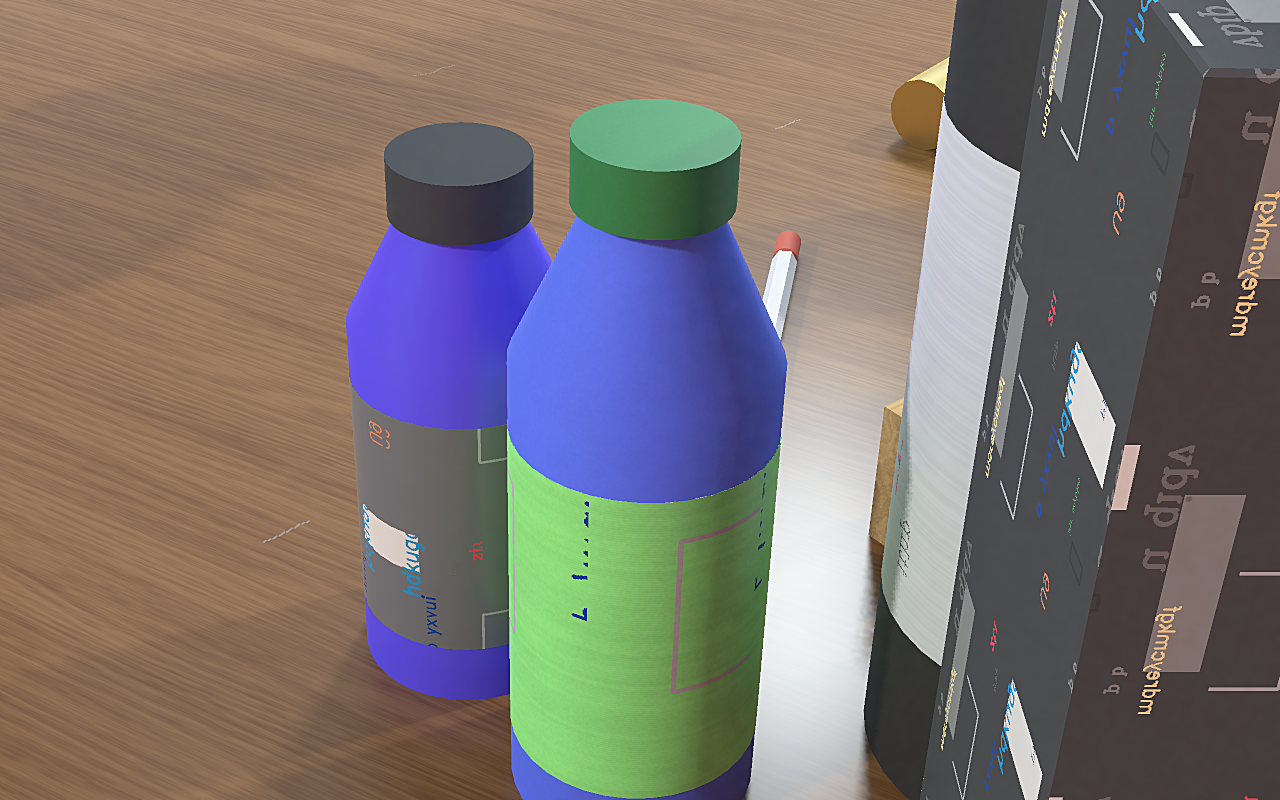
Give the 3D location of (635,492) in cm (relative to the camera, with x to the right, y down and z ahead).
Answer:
(-0.1, 1.7, 32.3)

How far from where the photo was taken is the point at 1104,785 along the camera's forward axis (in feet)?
0.867

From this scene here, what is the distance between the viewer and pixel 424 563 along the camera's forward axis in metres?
0.389

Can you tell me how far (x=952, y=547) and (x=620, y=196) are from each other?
100 millimetres

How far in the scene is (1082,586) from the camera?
249mm

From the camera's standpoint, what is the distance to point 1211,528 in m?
0.239

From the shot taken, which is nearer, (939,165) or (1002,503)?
(1002,503)

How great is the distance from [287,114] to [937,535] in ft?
1.306

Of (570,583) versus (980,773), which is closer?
(980,773)

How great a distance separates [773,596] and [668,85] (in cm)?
31.7

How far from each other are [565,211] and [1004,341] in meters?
0.337

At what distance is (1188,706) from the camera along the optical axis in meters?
0.256

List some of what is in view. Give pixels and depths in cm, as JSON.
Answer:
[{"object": "bottle", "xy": [642, 473], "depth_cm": 32.1}]

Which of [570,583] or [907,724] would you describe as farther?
[907,724]

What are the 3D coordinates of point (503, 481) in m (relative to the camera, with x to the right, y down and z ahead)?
(-0.029, 0.017, 0.378)

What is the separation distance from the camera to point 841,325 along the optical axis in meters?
0.556

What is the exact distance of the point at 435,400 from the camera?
0.365 metres

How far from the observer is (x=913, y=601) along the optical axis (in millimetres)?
366
